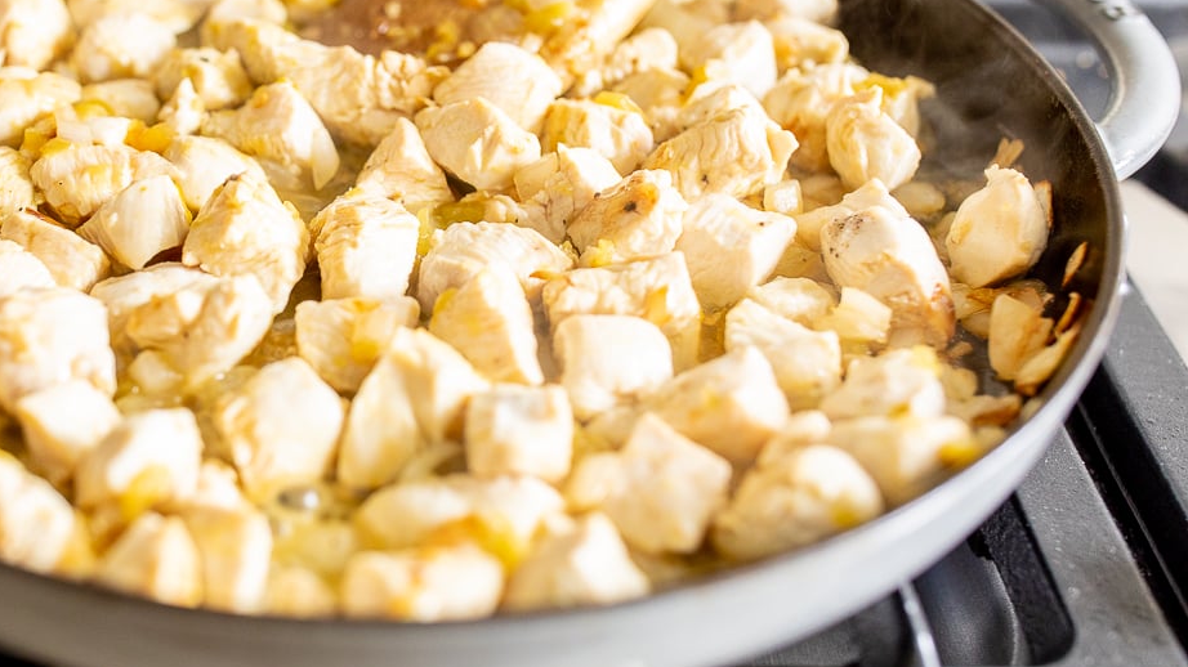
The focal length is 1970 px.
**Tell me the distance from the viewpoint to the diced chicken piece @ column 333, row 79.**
Roughly 42.6 cm.

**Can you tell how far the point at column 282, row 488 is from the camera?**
Roughly 34.4 cm.

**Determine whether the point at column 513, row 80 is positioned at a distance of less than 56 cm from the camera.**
Yes.

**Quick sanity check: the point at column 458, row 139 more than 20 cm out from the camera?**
Yes.

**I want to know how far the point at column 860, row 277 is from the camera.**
Roughly 37.6 cm.

